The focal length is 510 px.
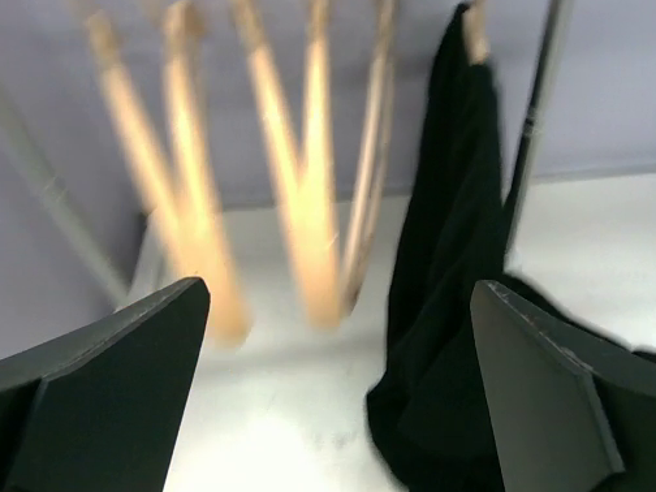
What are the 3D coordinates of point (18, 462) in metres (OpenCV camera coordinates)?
(-0.044, 0.031, 0.074)

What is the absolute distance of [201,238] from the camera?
0.35 metres

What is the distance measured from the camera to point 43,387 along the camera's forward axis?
0.261 ft

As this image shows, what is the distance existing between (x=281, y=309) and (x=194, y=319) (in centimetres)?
55.8

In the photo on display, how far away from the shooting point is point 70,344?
3.91 inches

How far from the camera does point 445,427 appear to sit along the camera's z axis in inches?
17.59

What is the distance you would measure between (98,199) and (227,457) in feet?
1.21

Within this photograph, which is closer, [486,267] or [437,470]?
[486,267]

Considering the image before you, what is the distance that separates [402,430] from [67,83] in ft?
1.82

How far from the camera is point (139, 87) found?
0.64 m

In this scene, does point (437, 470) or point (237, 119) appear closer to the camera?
point (437, 470)

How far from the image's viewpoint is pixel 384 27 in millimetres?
419

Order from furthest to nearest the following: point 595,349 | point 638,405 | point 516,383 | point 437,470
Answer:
point 437,470, point 516,383, point 595,349, point 638,405

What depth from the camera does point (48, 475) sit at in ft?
0.27

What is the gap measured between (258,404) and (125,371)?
0.54 meters

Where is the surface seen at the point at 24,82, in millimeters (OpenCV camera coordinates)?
(-322, -174, 547)

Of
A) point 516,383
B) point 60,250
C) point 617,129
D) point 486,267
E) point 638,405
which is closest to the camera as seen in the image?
point 638,405

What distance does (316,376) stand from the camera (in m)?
0.63

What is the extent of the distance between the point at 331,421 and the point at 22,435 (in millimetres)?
555

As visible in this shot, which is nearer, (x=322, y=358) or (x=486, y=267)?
(x=486, y=267)

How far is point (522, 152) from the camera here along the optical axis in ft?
1.78

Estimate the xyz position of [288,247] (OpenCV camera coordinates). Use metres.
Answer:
(-0.058, 0.003, 0.761)

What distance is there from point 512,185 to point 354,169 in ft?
0.94
